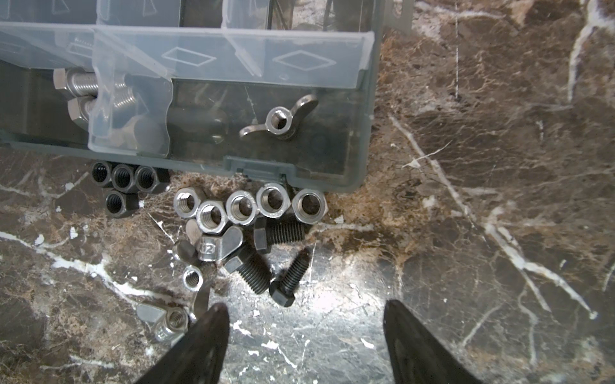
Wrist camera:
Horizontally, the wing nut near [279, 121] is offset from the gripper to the left.
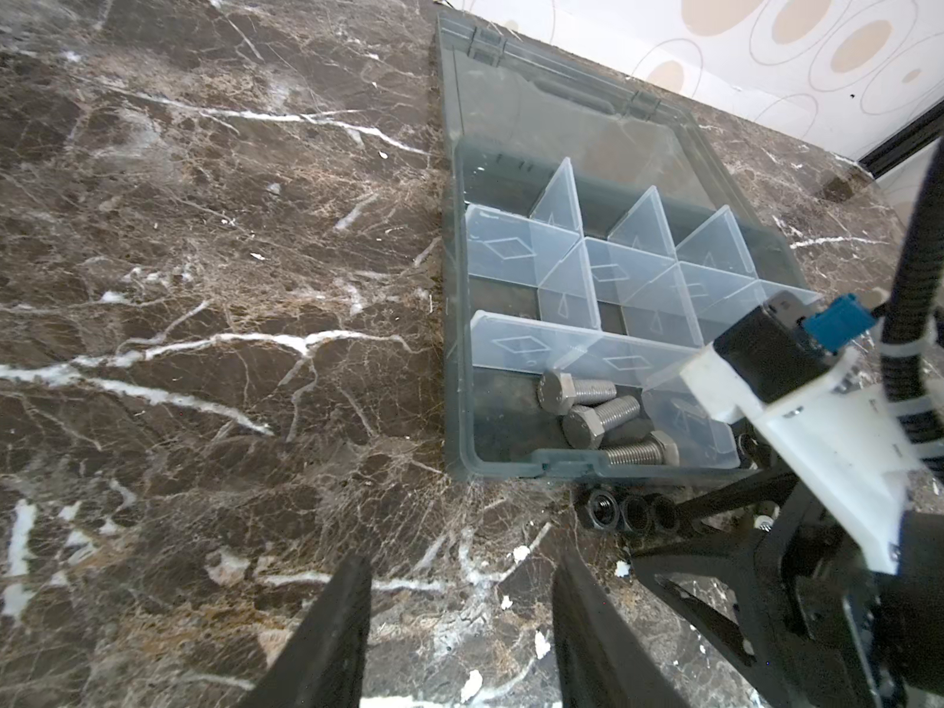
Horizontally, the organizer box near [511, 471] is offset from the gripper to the right.
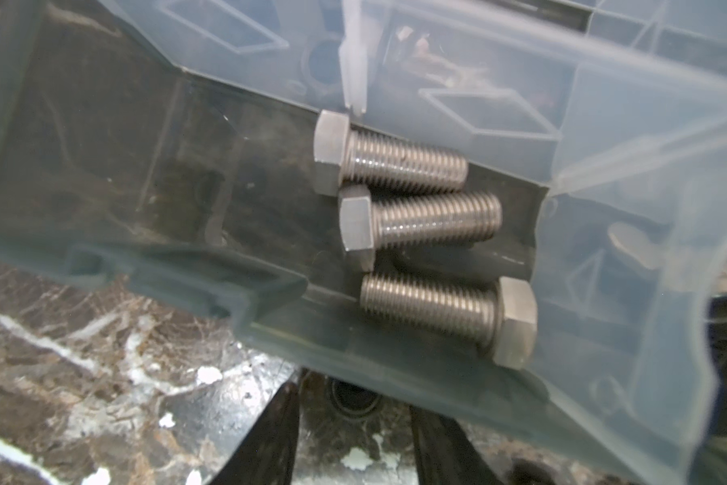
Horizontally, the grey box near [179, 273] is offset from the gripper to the left.
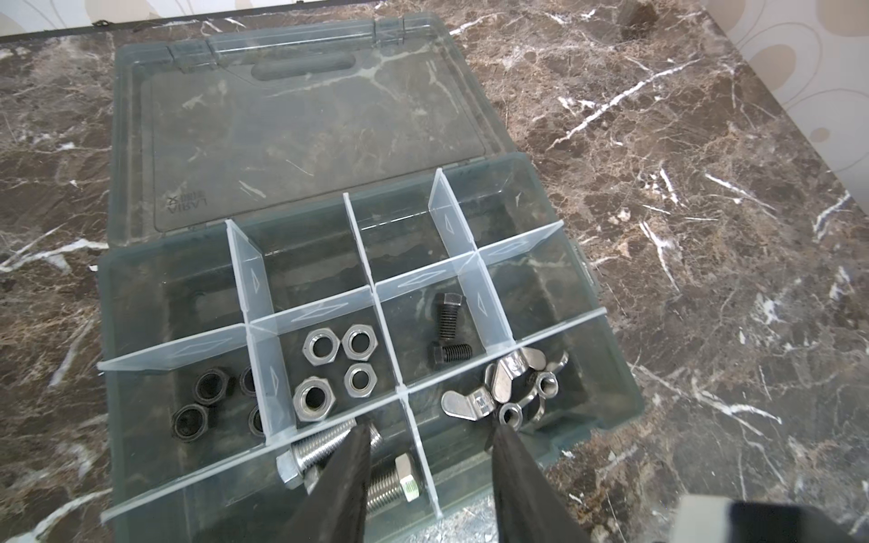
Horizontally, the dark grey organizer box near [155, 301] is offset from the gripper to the left.
